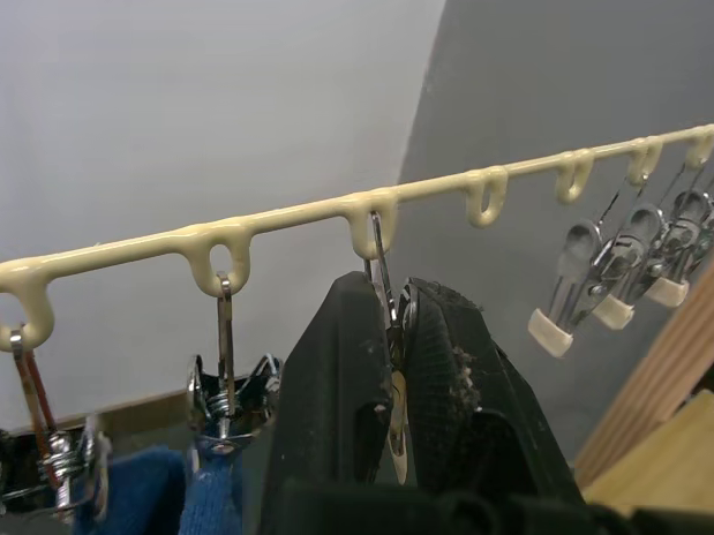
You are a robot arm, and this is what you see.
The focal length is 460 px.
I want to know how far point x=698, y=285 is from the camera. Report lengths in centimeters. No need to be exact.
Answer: 40cm
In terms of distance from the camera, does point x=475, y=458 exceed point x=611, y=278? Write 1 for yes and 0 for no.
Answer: 0
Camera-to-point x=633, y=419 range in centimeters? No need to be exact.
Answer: 47cm
